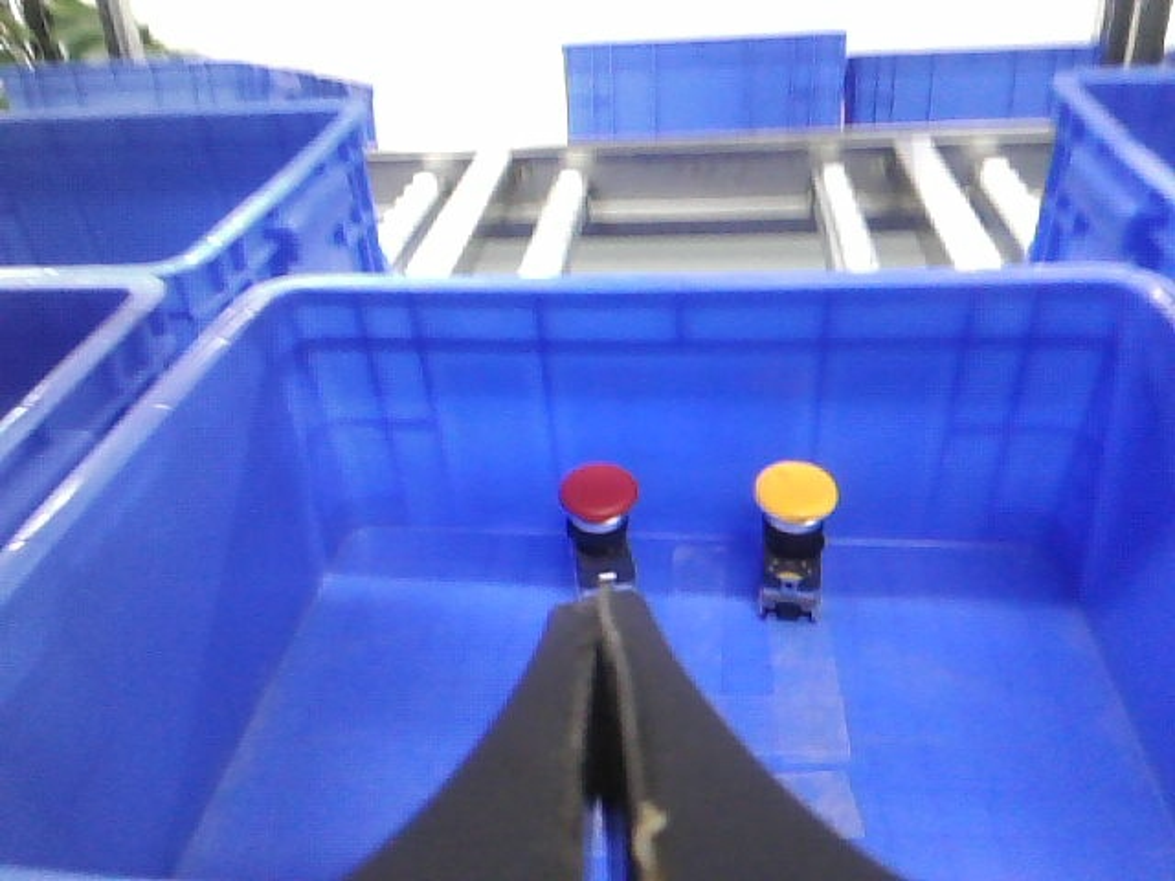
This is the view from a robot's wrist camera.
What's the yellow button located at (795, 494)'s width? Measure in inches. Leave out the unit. 1.4
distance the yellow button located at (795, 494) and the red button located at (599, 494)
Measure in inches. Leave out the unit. 3.4
